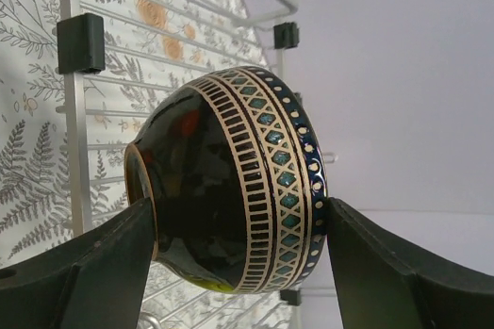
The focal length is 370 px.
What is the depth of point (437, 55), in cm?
49.8
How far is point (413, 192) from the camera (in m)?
0.691
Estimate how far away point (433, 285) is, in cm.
6.4
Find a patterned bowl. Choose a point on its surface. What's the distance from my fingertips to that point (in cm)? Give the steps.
Where the fingertips would meet: at (241, 206), depth ~ 14.9 cm
Patterned bowl: at (226, 161), depth ~ 13.3 cm
Forward = object depth - fingertip depth = 13.3 - 14.9 = -1.6 cm
Right of the fingertips ~ -0.5 cm
Down from the fingertips ~ -1.8 cm
Straight-line distance = sqrt(forward**2 + right**2 + down**2) = sqrt((-1.6)**2 + (-0.5)**2 + (-1.8)**2) = 2.5 cm
